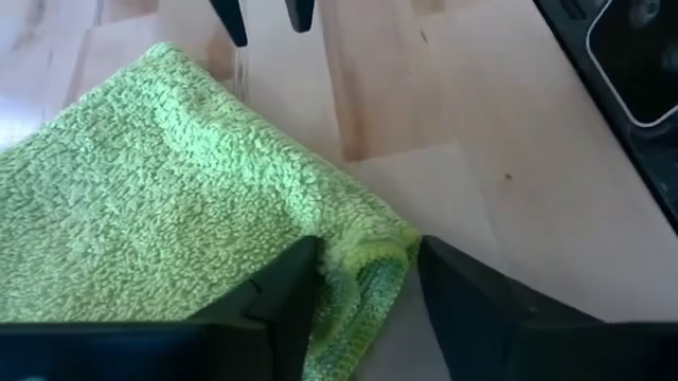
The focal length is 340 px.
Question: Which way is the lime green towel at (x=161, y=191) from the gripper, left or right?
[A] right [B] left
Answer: [B] left

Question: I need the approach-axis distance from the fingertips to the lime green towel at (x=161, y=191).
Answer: 0.9 inches

